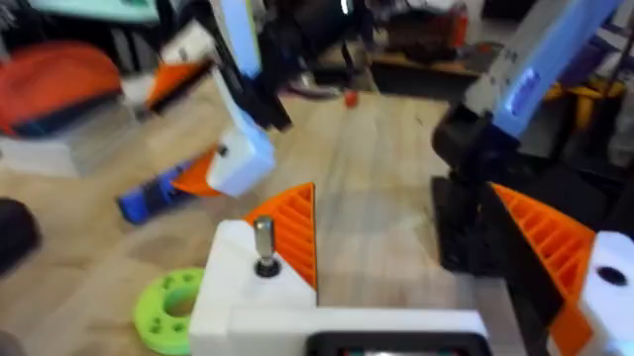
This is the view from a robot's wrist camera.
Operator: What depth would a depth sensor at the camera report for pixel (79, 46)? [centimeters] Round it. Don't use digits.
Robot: Sixty-one centimetres
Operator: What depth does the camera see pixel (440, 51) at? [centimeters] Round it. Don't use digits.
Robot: One hundred seventy centimetres
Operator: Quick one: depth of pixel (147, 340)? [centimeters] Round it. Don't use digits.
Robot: Thirty-two centimetres
